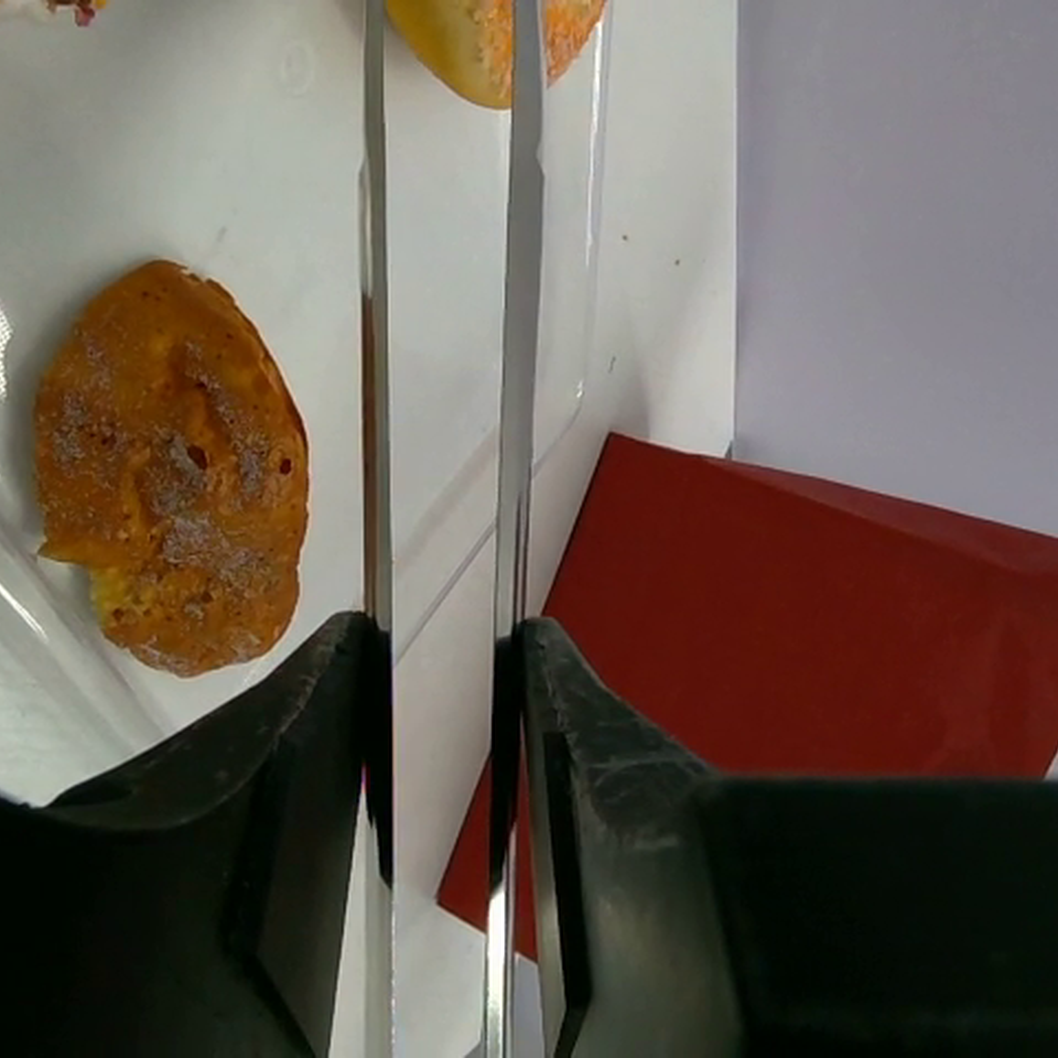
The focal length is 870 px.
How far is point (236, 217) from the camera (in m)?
0.191
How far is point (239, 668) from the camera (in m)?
0.258
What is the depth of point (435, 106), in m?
0.238
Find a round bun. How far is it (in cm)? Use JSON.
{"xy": [168, 428], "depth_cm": 16.3}
